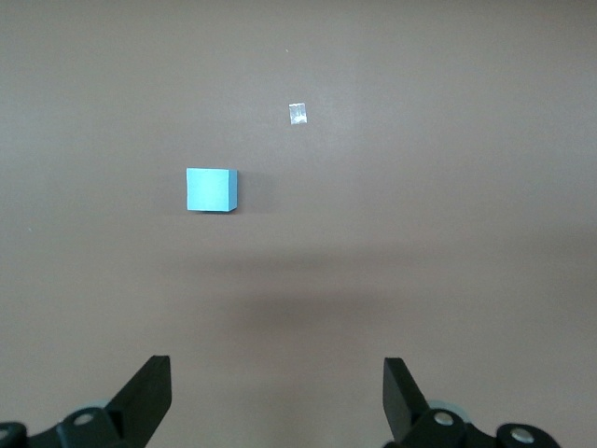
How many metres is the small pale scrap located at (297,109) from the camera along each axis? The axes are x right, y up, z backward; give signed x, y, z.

(-0.007, 0.181, -0.553)

